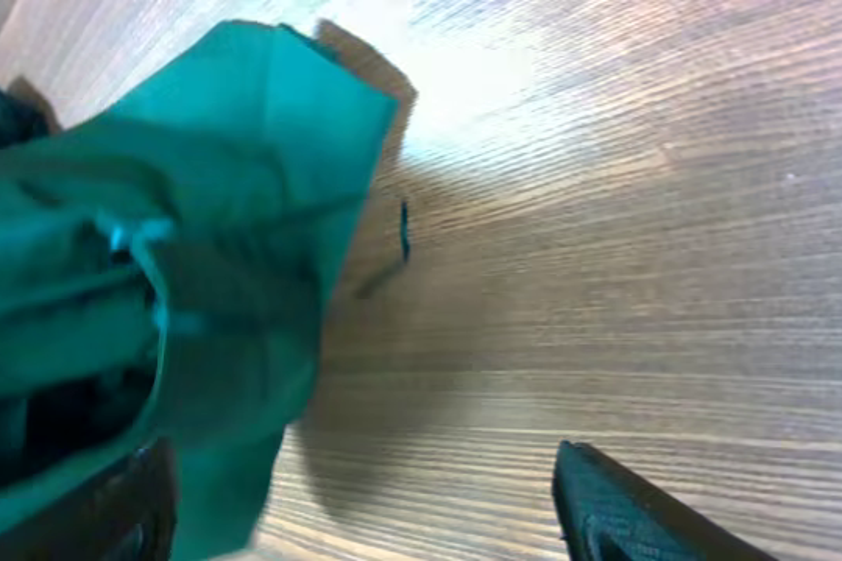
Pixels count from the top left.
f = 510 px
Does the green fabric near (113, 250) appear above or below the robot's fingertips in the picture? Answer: above
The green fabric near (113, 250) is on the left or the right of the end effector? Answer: left
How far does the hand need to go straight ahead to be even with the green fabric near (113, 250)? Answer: 143 millimeters
